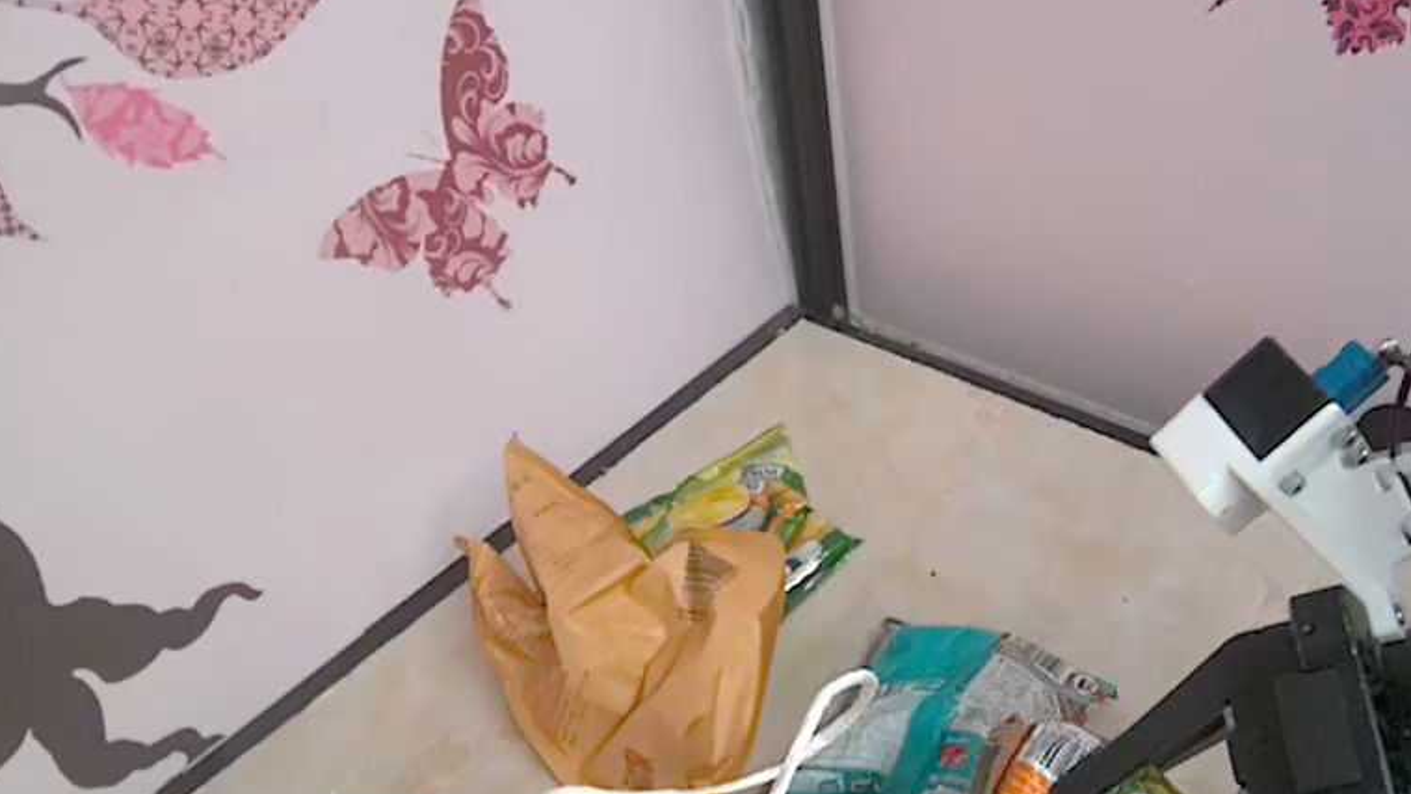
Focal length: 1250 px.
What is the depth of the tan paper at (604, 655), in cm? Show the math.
Physical size ≈ 12.3 cm
Edges: (561, 778), (642, 549)
Size in the image = √((642 - 561)² + (778 - 549)²) = 243 px
Depth = focal length · physical size / size in the image = 1250 · 12.3 / 243 = 63.3 cm
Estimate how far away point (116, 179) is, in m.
0.626
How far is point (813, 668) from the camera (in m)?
0.704
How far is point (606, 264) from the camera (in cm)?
88.9
